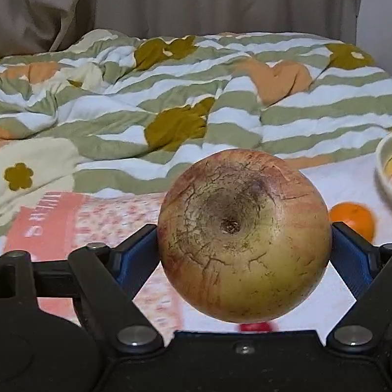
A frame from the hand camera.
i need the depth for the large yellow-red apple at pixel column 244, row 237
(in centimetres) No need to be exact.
12 cm

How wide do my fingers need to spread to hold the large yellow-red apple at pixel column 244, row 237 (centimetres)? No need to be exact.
7 cm

